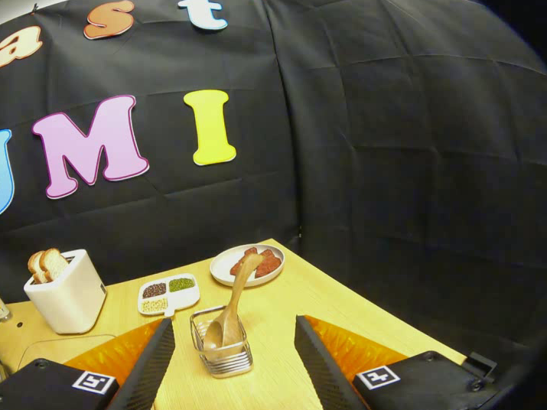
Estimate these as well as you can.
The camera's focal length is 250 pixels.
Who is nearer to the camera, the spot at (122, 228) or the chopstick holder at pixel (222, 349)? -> The chopstick holder at pixel (222, 349)
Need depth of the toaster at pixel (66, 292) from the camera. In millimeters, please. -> 345 mm
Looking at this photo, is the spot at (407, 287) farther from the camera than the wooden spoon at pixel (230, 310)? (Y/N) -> Y
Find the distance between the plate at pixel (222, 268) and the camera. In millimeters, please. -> 656 mm
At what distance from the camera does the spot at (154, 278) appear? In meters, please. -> 0.632 m
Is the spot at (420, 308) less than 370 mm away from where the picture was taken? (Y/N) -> N
